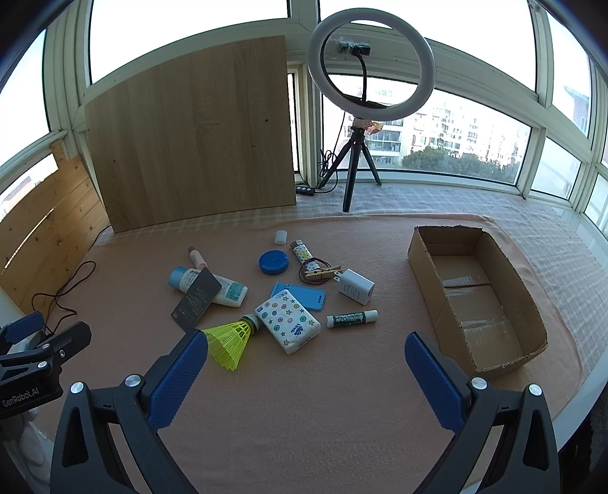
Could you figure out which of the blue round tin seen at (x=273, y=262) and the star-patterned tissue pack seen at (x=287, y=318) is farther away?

blue round tin

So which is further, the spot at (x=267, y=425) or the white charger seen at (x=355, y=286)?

white charger seen at (x=355, y=286)

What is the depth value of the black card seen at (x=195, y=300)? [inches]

13.2

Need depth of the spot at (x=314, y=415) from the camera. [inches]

9.0

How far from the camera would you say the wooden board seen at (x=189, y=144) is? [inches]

17.2

